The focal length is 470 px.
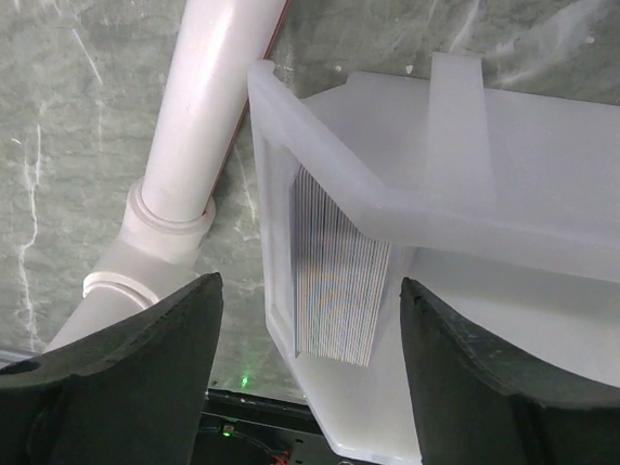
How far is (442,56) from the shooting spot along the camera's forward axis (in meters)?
0.142

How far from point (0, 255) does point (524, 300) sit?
0.908 feet

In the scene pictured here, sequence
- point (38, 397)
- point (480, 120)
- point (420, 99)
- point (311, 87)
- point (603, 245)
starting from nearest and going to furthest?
point (38, 397)
point (603, 245)
point (480, 120)
point (420, 99)
point (311, 87)

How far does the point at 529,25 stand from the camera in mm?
132

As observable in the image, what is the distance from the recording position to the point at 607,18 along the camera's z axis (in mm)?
126

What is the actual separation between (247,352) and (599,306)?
19.4 cm

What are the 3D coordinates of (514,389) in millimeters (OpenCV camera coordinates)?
(28, 21, 62)

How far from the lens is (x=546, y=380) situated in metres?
0.068

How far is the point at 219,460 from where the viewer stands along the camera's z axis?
31.8 centimetres

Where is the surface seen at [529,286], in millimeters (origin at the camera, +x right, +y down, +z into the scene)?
(87, 22, 182)

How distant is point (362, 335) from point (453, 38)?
0.097 meters

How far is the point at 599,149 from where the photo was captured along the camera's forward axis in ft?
0.390

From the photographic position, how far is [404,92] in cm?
14.2

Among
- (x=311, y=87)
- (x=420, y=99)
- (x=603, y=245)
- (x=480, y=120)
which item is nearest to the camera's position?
(x=603, y=245)

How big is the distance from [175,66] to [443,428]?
4.66 inches

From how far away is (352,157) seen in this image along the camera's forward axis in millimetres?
102

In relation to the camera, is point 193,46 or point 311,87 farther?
point 311,87

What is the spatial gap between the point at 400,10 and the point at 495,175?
6.3 centimetres

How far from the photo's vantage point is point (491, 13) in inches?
5.20

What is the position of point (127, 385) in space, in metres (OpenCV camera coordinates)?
(-0.031, 0.026, 0.080)

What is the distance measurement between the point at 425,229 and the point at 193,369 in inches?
2.68

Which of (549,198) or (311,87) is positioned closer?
(549,198)

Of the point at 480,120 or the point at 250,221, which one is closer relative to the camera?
the point at 480,120
